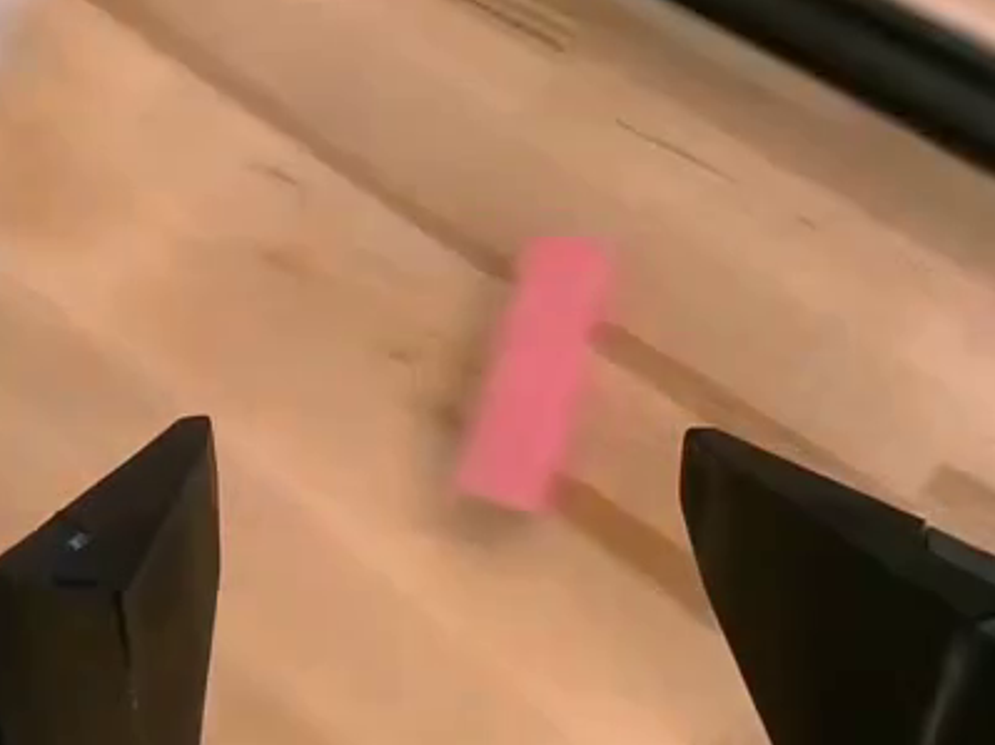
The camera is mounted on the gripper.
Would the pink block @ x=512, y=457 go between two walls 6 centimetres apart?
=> yep
